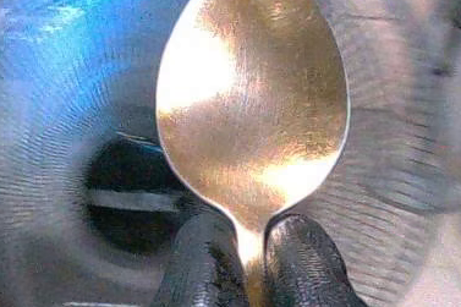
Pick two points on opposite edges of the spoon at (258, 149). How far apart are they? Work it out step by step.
True span ≈ 4.1 cm
Endpoints: (157, 109), (325, 176)
Apparent span = √((325 − 157)² + (176 − 109)²) = 181 px
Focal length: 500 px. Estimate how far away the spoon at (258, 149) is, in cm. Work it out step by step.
Distance from the camera = focal length × true span ÷ apparent span = 500 × 4.1 ÷ 181 = 11.3 cm
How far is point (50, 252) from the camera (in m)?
0.442
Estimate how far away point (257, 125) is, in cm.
11.3
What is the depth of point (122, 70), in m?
0.379
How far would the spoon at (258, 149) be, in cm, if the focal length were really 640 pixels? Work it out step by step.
Distance from the camera = focal length × true span ÷ apparent span = 640 × 4.1 ÷ 181 = 14.5 cm
